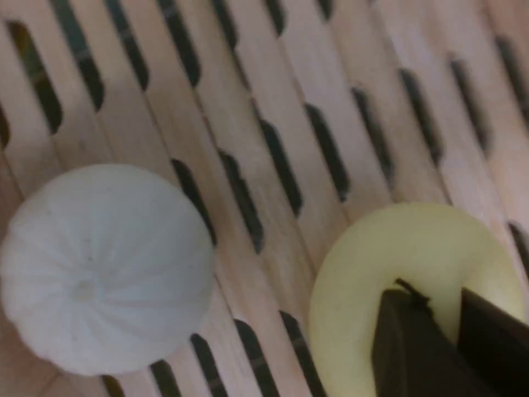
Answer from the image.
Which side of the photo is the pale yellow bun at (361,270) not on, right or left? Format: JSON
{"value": "left"}
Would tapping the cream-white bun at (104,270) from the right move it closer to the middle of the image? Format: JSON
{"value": "no"}
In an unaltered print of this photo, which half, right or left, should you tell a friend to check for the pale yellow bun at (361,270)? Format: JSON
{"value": "right"}
